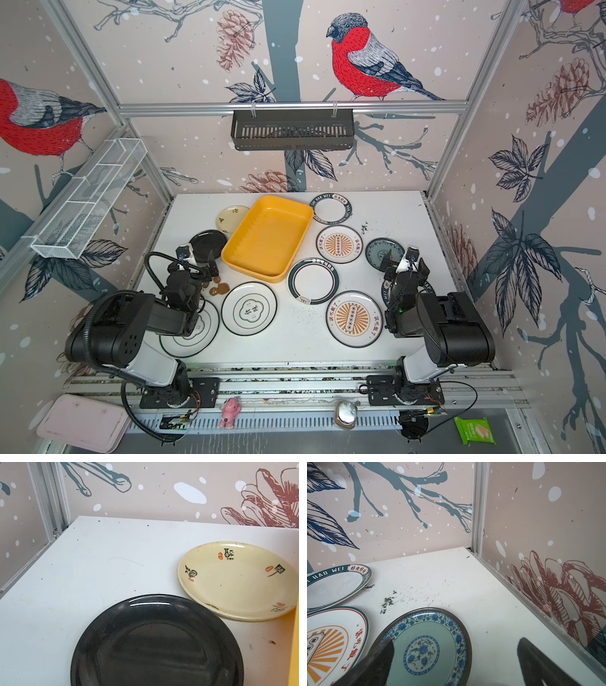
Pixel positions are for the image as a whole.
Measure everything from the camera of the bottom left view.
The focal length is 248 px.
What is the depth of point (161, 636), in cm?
25.3
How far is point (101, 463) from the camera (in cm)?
46.3
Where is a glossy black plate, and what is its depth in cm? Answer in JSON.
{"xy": [156, 674], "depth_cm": 22.4}
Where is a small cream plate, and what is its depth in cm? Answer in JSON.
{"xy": [237, 581], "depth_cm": 32.7}
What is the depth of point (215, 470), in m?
0.439
